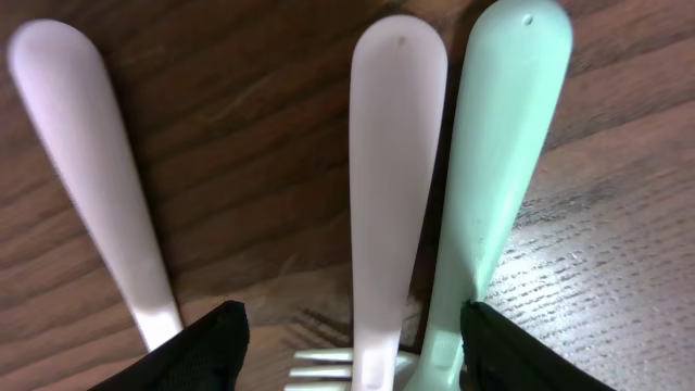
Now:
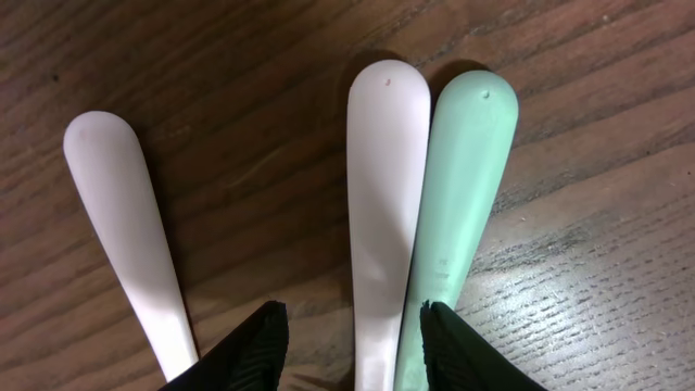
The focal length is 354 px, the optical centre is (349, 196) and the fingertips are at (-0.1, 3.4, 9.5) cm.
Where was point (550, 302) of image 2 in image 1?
[566, 263]
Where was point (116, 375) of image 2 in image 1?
[90, 328]
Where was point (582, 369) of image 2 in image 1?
[594, 337]
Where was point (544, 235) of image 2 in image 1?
[568, 188]
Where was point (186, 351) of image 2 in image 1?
[164, 313]
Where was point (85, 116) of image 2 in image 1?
[34, 25]
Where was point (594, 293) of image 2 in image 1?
[616, 255]
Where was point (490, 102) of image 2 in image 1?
[535, 29]
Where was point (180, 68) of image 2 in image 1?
out of view
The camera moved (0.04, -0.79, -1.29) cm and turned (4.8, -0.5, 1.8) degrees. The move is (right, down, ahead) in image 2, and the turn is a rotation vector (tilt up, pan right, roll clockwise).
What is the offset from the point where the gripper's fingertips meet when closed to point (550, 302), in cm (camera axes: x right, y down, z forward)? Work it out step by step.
Same point in image 1: (566, 263)
Lens distortion: small
Corrected for the turn = (566, 263) rotated by (-4.8, 0.5, -1.8) degrees = (577, 288)
Parallax in x = 577 − 550 = 27 px
Pixels from centre = 577 − 349 = 228 px
Depth = (focal length × move right − pixels from centre × move ahead) / parallax = (354 × 0.04 − 228 × (-1.29)) / 27 = (14.16 − (-294.12)) / 27 = 308.28 / 27 = 11.4 cm
Right of the camera = (x − centre x) × depth / focal length = (550 − 349) × 11.4 / 354 = 6.5 cm
Down from the camera = (y − centre y) × depth / focal length = (302 − 196) × 11.4 / 354 = 3.4 cm
Offset = (right, down, depth) − fingertips = (6.5, 3.4, 11.4) − (-0.1, 3.4, 9.5) = (6.6, 0.0, 1.9) cm
Would the fingertips close on that exact spot? no
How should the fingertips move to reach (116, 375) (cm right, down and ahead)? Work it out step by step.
Same point in image 1: (90, 328)
Lens distortion: small
Corrected for the turn = (90, 328) rotated by (-4.8, 0.5, -1.8) degrees = (90, 370)
Parallax in x = 90 − 116 = -26 px
Pixels from centre = 90 − 349 = -259 px
Depth = (focal length × move right − pixels from centre × move ahead) / parallax = (354 × 0.04 − (-259) × (-1.29)) / (-26) = (14.16 − 334.11) / (-26) = -319.95 / (-26) = 12.3 cm
Right of the camera = (x − centre x) × depth / focal length = (116 − 349) × 12.3 / 354 = -8.1 cm
Down from the camera = (y − centre y) × depth / focal length = (375 − 196) × 12.3 / 354 = 6.2 cm
Offset = (right, down, depth) − fingertips = (-8.1, 6.2, 12.3) − (-0.1, 3.4, 9.5) = (-8.0, 2.8, 2.8) cm
Would the fingertips close on that exact spot? no
